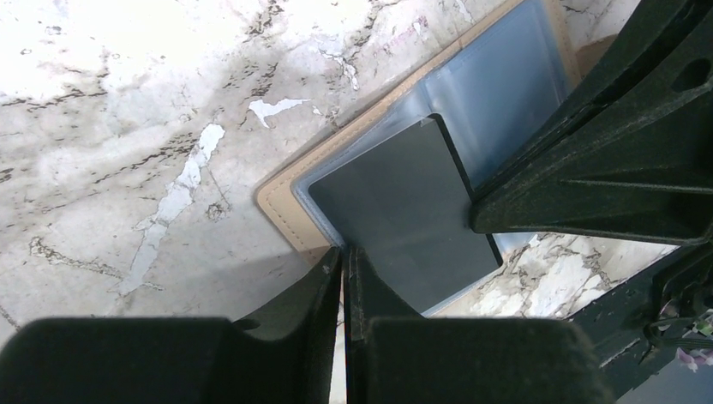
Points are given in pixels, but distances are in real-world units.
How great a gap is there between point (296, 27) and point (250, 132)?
0.125ft

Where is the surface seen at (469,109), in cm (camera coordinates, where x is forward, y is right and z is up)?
(15.7, 4.8, 3.9)

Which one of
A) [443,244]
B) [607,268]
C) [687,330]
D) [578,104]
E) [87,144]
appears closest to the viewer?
[87,144]

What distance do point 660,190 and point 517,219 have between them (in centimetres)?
4.7

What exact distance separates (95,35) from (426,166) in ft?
0.369

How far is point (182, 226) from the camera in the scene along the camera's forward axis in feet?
0.408

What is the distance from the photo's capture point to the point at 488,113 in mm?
161

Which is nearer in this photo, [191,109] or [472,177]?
[191,109]

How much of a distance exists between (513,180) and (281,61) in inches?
3.69

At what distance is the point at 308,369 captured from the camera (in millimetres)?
63

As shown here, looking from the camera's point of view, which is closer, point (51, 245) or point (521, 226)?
point (51, 245)

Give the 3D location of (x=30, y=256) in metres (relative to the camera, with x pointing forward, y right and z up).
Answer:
(0.108, -0.095, -0.016)

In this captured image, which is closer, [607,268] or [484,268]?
[484,268]

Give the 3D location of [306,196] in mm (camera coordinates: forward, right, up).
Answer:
(138, -19, 2)

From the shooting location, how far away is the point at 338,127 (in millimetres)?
140

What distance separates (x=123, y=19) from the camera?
0.103 meters

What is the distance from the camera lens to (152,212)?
0.391 ft

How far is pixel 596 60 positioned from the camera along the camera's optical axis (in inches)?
7.25

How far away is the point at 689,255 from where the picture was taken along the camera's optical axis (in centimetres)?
30.2

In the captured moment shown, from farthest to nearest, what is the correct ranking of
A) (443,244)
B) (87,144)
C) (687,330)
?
(687,330), (443,244), (87,144)

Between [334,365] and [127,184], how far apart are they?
0.114 metres

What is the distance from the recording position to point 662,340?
1.017ft

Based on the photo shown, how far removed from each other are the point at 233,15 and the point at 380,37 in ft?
0.170
